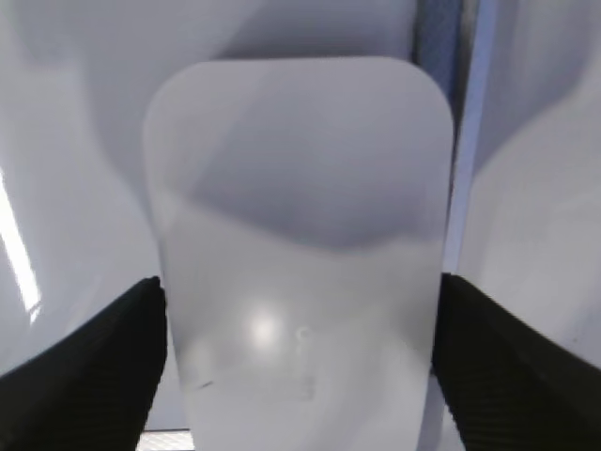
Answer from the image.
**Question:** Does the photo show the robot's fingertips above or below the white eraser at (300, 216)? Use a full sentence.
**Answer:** In the photo, the robot's fingertips are below the white eraser at (300, 216).

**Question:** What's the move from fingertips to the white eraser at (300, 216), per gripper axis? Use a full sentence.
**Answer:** Reaching the white eraser means the fingers travel 0.0 in to the right, 1.2 in up and 0.4 in back.

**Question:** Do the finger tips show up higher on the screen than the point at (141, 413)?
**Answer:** Yes.

